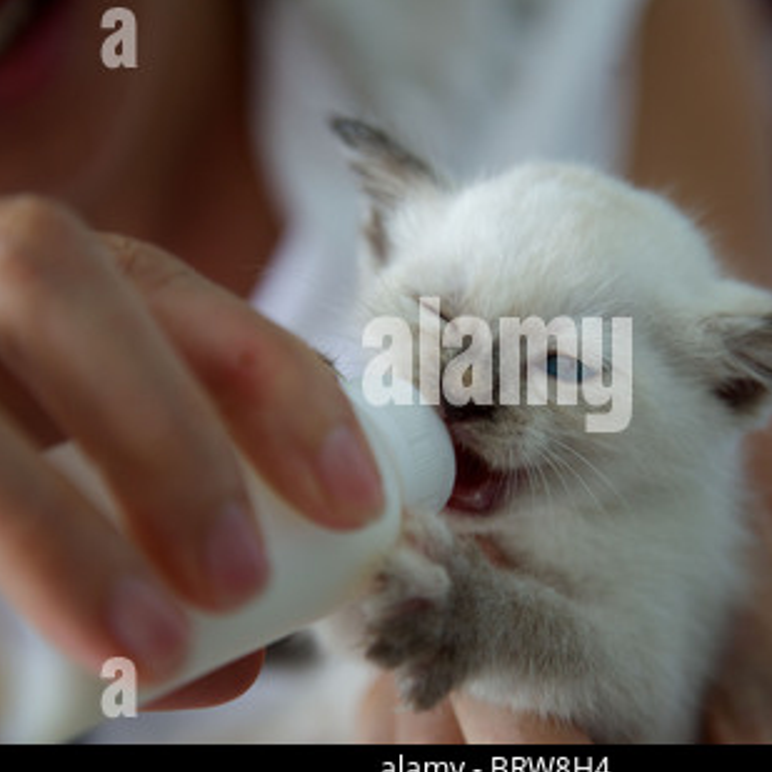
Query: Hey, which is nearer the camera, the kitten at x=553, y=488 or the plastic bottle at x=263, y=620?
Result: plastic bottle
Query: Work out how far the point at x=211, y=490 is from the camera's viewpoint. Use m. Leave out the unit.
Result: 0.197
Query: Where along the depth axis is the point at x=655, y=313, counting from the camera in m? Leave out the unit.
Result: 0.294
